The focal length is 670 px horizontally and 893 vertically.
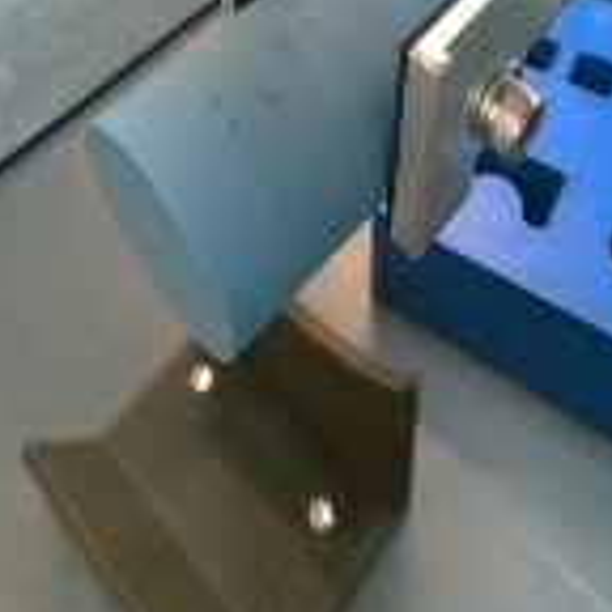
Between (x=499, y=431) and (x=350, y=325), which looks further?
(x=350, y=325)

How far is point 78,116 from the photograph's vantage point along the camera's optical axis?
0.426 meters

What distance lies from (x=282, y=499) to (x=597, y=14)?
10.23 inches

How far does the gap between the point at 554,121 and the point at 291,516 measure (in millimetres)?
189

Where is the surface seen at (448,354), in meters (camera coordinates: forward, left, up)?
(0.322, -0.069, -0.017)

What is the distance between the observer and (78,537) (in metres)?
0.253

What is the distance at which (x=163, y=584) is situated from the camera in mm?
256

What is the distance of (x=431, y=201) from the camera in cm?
12.8

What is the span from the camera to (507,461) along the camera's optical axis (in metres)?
0.294

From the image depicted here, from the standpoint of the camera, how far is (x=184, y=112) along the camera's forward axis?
0.385ft

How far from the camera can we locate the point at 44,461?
0.270 meters

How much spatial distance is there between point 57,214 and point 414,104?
318mm

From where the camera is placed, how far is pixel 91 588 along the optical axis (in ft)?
0.921

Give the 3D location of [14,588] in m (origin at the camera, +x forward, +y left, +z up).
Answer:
(0.283, 0.122, -0.089)

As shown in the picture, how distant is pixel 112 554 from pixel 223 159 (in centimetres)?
17.2

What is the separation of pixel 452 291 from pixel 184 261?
0.205 meters

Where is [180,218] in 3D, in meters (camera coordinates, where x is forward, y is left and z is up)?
(0.111, 0.021, 0.011)

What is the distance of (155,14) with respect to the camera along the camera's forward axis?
1.471ft

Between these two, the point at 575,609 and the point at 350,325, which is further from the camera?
the point at 350,325

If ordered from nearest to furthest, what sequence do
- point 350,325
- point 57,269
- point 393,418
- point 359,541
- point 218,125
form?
point 218,125
point 393,418
point 359,541
point 350,325
point 57,269

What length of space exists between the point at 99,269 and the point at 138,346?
0.159 ft

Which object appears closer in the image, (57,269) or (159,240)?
(159,240)

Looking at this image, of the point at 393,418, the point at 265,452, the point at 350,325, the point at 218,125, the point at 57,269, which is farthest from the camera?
the point at 57,269
